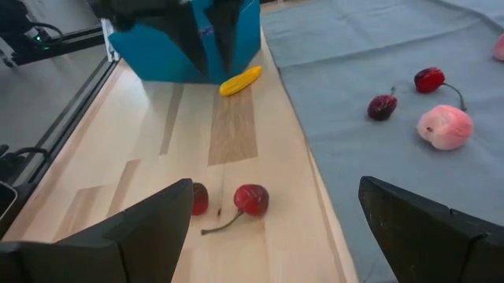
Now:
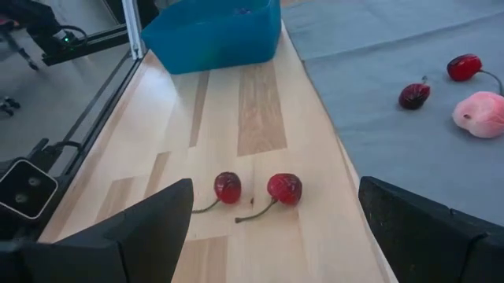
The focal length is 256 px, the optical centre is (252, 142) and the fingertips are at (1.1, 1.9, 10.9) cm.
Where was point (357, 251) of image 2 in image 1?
[320, 262]
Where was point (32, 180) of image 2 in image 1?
out of view
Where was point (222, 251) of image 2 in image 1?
[187, 264]
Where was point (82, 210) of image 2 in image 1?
[42, 222]
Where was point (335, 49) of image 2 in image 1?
[310, 57]
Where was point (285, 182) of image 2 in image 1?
[251, 194]
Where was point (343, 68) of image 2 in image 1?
[317, 77]
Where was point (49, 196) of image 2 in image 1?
[7, 207]
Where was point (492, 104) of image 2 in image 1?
[452, 118]
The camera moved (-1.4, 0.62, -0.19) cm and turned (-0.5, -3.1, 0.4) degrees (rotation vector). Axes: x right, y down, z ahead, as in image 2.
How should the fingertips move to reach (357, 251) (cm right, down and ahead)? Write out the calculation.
Match in image 1: (320, 262)
Lens distortion: small
With the camera's turn undone = (320, 262) rotated by (0.5, 3.1, -0.4) degrees = (336, 261)
Shift in x = 336 - 357 = -21 px
Pixels from centre = 336 - 252 = 84 px
Depth = (focal length * move right - pixels from centre * move ahead) / shift = (256 * (-1.4) - 84 * (-0.19)) / (-21) = (-358.4 - (-15.96)) / (-21) = -342.44 / (-21) = 16.3 cm
Right of the camera = (x - centre x) * depth / focal length = (357 - 252) * 16.3 / 256 = 6.7 cm
Down from the camera = (y - centre y) * depth / focal length = (251 - 142) * 16.3 / 256 = 6.9 cm
From the fingertips = (right, down, depth) - fingertips = (6.7, 6.9, 16.3) - (1.1, 1.9, 10.9) = (5.6, 5.0, 5.4) cm
If I closed now, would that point be between the fingertips? no
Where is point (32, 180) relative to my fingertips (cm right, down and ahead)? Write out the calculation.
Match in image 1: out of view, so can't triangulate
Depth by eye ~ 23.0 cm
Right of the camera ~ -20.0 cm
Down from the camera ~ 3.4 cm
From the fingertips = (right, down, depth) - fingertips = (-20.0, 3.4, 23.0) - (1.1, 1.9, 10.9) = (-21.1, 1.5, 12.1) cm
If I closed now, would that point be between the fingertips? no
